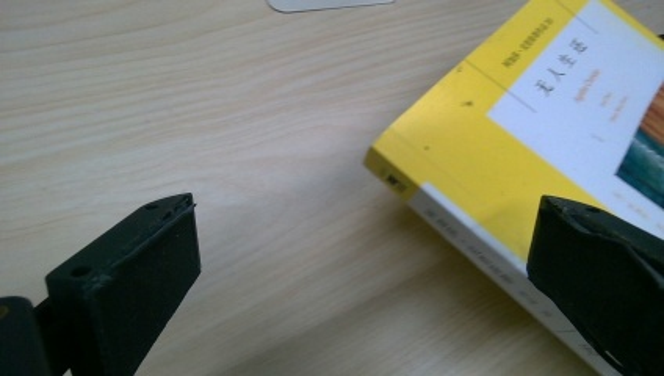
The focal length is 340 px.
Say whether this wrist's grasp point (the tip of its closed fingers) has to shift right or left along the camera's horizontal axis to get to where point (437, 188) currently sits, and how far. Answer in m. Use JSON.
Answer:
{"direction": "right", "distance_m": 0.023}

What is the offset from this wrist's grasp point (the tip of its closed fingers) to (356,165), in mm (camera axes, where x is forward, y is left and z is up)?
(50, -2, 17)

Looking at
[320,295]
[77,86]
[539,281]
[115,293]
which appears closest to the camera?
[115,293]

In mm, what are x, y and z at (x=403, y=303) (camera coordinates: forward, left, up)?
(137, -30, -47)

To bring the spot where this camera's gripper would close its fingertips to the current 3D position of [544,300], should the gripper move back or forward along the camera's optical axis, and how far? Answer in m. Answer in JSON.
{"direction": "back", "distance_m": 0.020}

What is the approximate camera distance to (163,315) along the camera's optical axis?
0.074 metres

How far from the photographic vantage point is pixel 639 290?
0.060 metres

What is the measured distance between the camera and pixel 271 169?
152 millimetres

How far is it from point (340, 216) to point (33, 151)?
12.8 centimetres

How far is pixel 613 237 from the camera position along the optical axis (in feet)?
0.216

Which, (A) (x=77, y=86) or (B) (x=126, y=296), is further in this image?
(A) (x=77, y=86)

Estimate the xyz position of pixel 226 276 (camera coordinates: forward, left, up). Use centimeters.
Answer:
(12.8, 3.9, -3.4)

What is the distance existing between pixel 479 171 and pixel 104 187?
14.1 cm

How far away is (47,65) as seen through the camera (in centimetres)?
15.5

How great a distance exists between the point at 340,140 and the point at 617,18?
5.62 inches

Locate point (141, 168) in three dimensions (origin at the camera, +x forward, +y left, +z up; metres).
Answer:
(0.141, 0.079, 0.008)

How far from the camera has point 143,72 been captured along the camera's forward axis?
0.534ft

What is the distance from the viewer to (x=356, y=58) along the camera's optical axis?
0.641ft

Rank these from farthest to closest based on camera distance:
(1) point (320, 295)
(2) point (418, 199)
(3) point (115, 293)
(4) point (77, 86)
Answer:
(4) point (77, 86), (1) point (320, 295), (2) point (418, 199), (3) point (115, 293)

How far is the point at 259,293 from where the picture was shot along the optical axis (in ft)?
0.420

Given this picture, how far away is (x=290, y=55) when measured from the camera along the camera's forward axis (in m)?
0.187

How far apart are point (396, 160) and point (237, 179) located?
7.3 cm

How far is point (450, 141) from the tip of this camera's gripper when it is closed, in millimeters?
37

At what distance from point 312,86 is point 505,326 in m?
0.143

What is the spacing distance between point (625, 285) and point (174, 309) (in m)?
0.093

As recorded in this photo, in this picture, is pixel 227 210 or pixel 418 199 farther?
pixel 227 210

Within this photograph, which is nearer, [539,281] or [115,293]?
[115,293]
